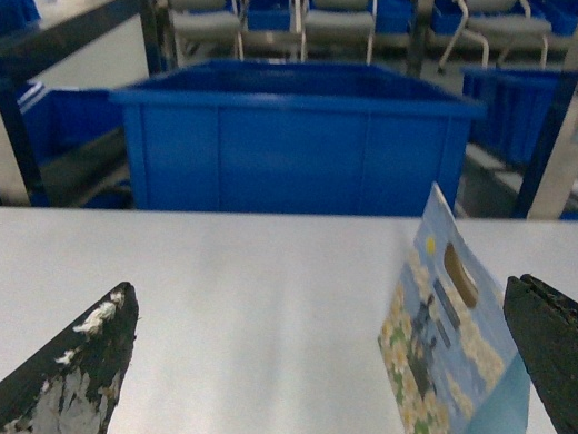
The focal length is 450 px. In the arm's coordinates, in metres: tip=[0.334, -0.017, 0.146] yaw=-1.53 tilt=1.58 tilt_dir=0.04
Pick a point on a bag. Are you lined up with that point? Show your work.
Bag: at (451, 362)
Going straight down, the gripper lands: below the picture
Error right in the picture ≈ 0.089 m
Error up in the picture ≈ 0.095 m
Picture right, in the arm's axes = (cos(yaw), sin(yaw)) = (cos(-1.53), sin(-1.53)) = (0.041, -0.999)
Picture up, in the arm's axes = (-sin(yaw), cos(yaw)) = (0.999, 0.041)
Move = error right × picture right + error up × picture up = 0.089 × (0.041, -0.999) + 0.095 × (0.999, 0.041) = (0.099, -0.085) m
Goal = tip + move = (0.334, -0.017) + (0.099, -0.085) = (0.433, -0.102) m
Distance to move = √(0.099² + (-0.085)²) = 0.130 m
Lined up (within 0.02 m)? 0.130 ≥ 0.02, so no
